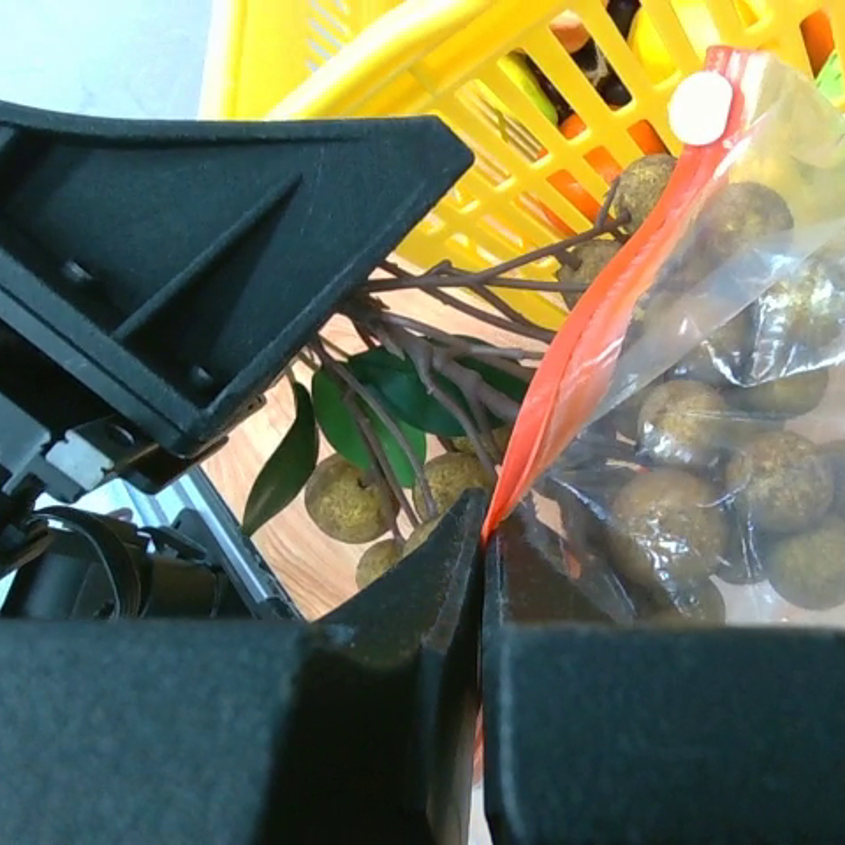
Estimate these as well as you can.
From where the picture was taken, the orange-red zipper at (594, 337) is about 12.6cm away.
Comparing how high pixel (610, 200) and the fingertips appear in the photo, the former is higher.
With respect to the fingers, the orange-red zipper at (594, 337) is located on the right.
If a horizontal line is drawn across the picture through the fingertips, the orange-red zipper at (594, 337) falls above it.
